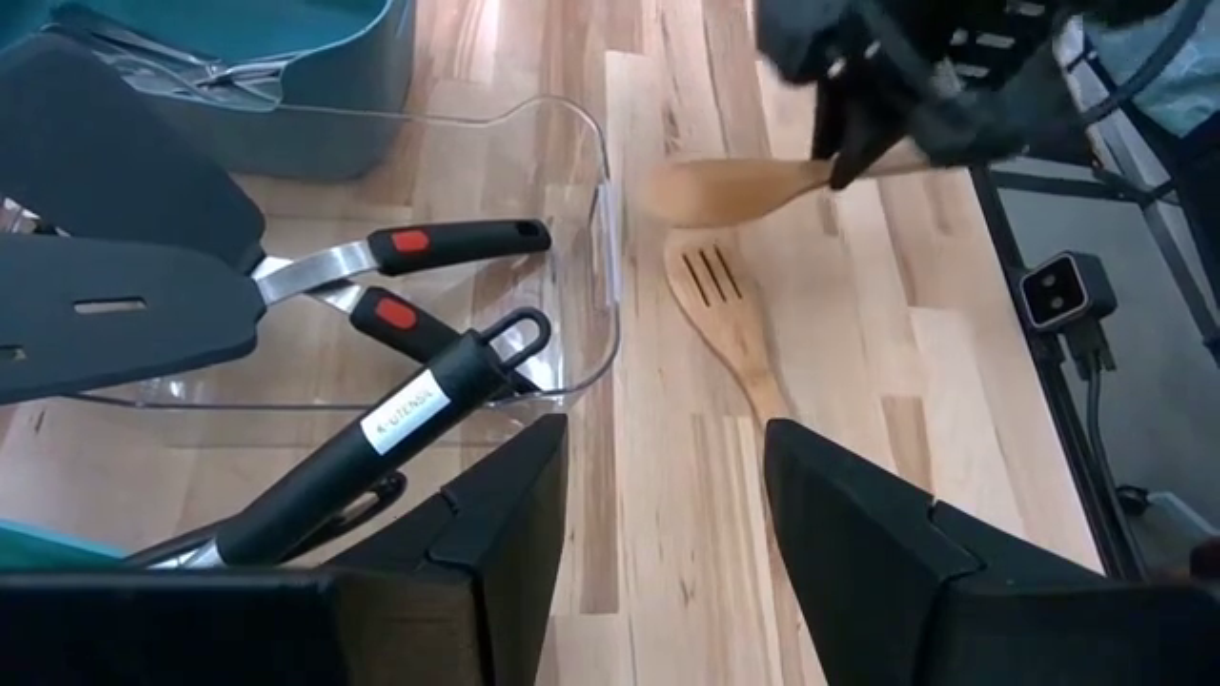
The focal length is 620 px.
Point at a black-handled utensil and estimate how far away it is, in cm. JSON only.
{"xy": [450, 387], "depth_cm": 17.7}
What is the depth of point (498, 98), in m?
0.459
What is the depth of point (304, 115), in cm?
33.5
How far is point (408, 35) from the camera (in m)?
0.399
